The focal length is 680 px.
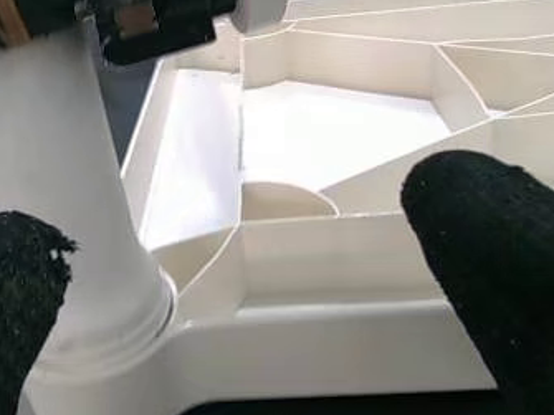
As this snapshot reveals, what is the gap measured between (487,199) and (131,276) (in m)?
0.14

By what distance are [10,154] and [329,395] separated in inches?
4.86

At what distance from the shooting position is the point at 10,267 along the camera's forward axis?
8.1 cm

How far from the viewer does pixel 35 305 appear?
0.09m

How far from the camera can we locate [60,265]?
9.5 centimetres

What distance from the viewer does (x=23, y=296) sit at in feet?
0.27

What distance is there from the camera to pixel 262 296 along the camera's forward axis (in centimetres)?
22.3

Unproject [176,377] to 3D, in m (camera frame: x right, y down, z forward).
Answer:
(-0.032, 0.053, 0.216)

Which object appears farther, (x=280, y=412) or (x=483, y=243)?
(x=280, y=412)

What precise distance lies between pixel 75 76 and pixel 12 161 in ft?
0.10

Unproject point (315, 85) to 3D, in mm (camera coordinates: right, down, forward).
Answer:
(21, -71, 394)

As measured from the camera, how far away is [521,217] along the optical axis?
82 mm

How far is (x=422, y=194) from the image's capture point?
0.332 feet

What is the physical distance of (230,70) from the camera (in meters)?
0.41

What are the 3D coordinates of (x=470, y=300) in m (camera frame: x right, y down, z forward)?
(0.024, 0.011, 0.089)

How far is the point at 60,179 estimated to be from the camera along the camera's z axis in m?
0.18

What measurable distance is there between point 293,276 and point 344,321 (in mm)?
22

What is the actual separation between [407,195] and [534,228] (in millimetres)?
30

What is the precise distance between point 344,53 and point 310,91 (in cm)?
2.9
